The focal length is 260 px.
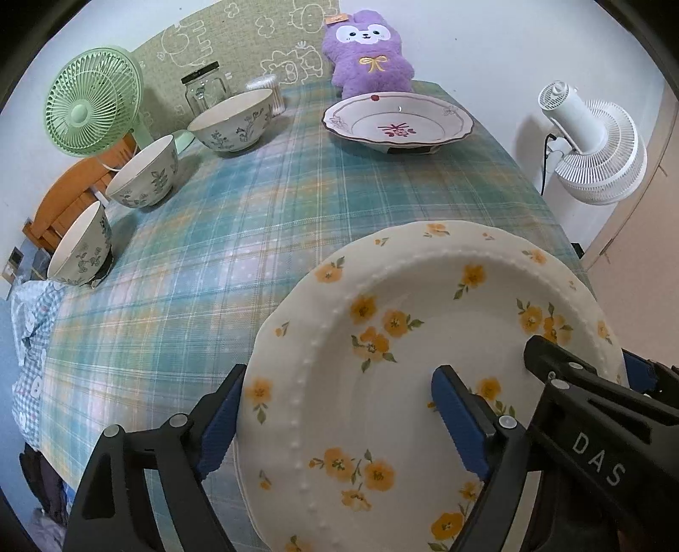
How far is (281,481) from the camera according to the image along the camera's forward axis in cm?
7.6

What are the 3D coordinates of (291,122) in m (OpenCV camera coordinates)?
(-0.078, -0.267, 0.332)

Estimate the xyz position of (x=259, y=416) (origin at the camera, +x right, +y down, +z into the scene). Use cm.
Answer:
(-3.1, 4.5, 8.8)

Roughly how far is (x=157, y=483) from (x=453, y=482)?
0.666 ft

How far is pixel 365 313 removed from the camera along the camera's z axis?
118mm

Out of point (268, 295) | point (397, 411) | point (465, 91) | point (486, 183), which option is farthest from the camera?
point (465, 91)

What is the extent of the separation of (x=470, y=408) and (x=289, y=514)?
0.251ft

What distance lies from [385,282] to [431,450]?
8.5cm

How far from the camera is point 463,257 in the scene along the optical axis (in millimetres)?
123

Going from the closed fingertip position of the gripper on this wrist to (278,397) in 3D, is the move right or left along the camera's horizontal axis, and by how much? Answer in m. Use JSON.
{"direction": "left", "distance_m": 0.024}

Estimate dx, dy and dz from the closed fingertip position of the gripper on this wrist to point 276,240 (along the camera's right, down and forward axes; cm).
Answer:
(-5.4, -8.1, 7.8)

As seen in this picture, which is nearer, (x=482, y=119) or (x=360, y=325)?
(x=360, y=325)

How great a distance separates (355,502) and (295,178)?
0.271 metres

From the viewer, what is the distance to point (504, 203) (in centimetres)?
19.6

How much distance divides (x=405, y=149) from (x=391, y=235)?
0.171 meters

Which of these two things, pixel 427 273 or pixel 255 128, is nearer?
pixel 427 273

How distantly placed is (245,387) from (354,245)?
0.083m

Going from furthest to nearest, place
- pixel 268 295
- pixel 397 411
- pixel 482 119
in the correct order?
pixel 482 119
pixel 268 295
pixel 397 411

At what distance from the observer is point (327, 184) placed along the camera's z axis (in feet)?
0.769

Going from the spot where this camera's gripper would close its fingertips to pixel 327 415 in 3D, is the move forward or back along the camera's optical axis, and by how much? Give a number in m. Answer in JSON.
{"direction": "back", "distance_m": 0.031}

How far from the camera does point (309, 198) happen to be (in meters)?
0.227

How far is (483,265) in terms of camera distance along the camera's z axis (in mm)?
123

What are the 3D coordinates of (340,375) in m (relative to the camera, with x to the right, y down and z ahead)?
(-0.001, 0.034, 0.110)

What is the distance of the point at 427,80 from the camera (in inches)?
15.34

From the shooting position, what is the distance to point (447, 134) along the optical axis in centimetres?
24.4

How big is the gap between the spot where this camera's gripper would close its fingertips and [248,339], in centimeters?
7.5

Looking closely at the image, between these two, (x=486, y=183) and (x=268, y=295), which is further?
(x=486, y=183)
